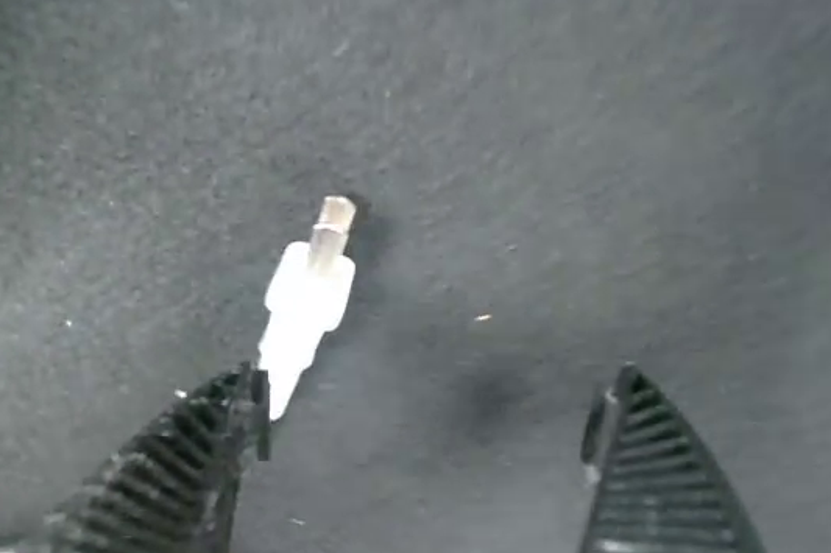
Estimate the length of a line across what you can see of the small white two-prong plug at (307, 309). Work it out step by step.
Actual span ≈ 1.7 cm
Edges: (265, 295), (340, 320)
Apparent span = √((340 - 265)² + (320 - 295)²) = 79 px
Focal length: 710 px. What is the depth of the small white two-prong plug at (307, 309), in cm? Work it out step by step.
Distance = focal length × actual span / apparent span = 710 × 1.7 / 79 = 15.3 cm
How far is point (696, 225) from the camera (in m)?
0.143
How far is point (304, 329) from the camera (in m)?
0.154
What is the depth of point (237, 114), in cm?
13.6
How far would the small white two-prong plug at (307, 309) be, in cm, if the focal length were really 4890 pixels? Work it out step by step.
Distance = focal length × actual span / apparent span = 4890 × 1.7 / 79 = 105.2 cm
